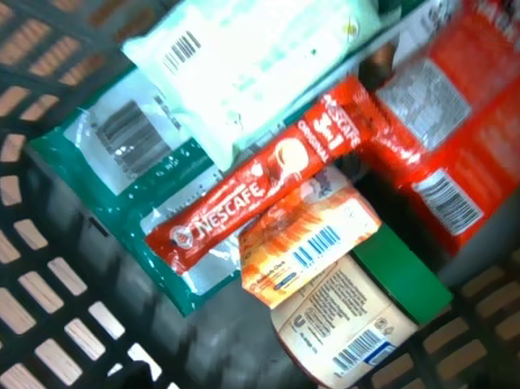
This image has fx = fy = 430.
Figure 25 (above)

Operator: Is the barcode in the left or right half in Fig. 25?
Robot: Right.
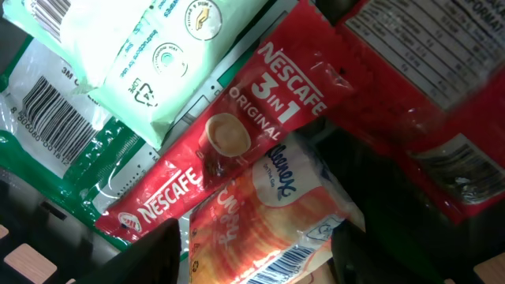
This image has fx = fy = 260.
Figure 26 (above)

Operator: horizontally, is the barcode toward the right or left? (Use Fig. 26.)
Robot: Left.
